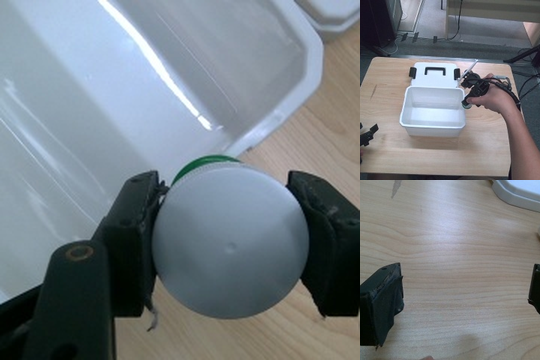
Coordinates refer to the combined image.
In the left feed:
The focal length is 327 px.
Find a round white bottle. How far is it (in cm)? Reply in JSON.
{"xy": [230, 240], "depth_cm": 8.2}
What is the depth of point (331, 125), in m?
0.264
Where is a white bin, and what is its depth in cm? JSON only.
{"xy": [30, 113], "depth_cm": 25.4}
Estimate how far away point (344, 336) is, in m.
0.268
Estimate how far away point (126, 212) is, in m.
0.080
